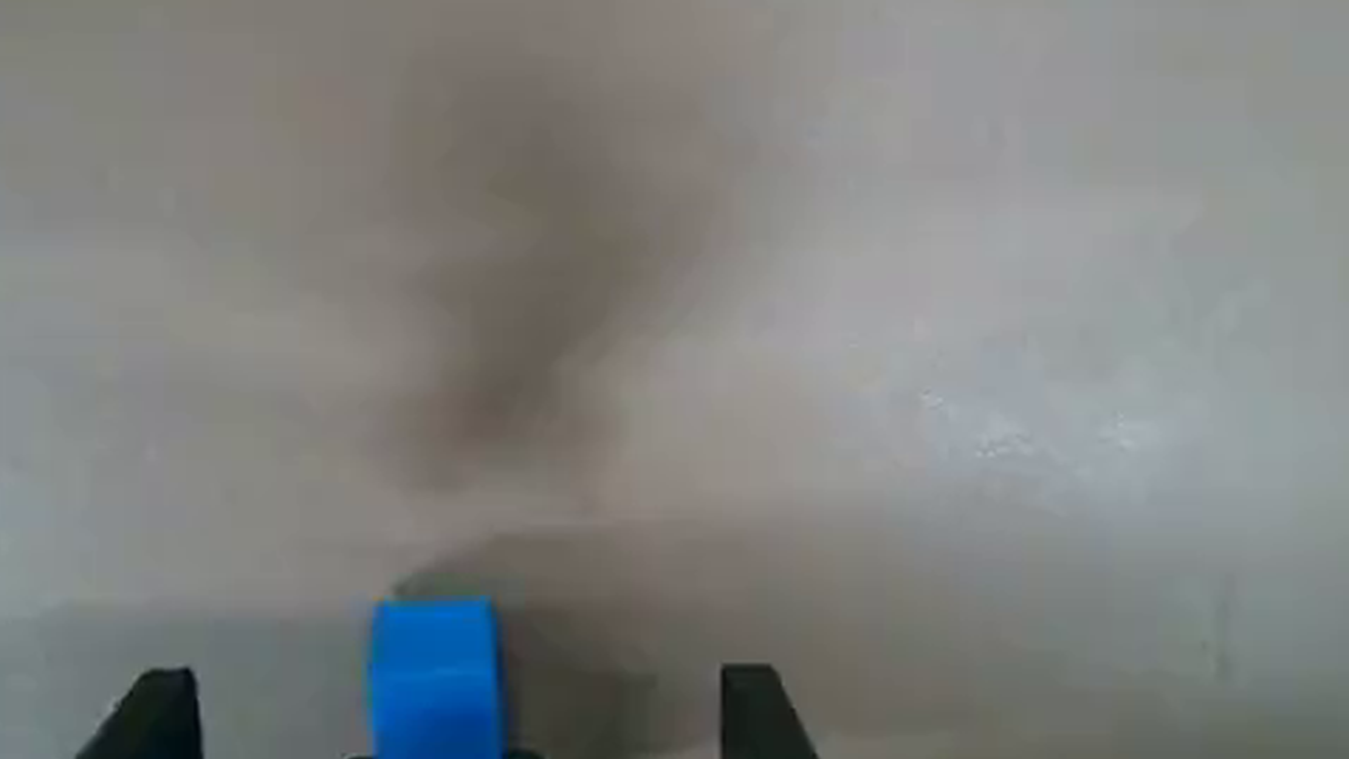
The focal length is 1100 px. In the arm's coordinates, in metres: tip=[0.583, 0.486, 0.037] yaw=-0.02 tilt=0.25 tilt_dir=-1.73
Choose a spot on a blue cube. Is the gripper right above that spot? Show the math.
Blue cube: pixel (436, 712)
Spot straight below the gripper: (468, 689)
Gap right in the picture ≈ -0.004 m
Gap up in the picture ≈ 0.000 m
Picture right, in the arm's axes = (cos(yaw), sin(yaw)) = (cos(-0.02), sin(-0.02)) = (1.000, -0.020)
Picture up, in the arm's axes = (-sin(yaw), cos(yaw)) = (0.020, 1.000)
Move = gap right × picture right + gap up × picture up = -0.004 × (1.000, -0.020) + 0.000 × (0.020, 1.000) = (-0.004, 0.000) m
Goal = tip + move = (0.583, 0.486) + (-0.004, 0.000) = (0.579, 0.486) m
Length of the move = √((-0.004)² + 0.000²) = 0.004 m
Lined up (within 0.02 m)? 0.004 < 0.02, so yes
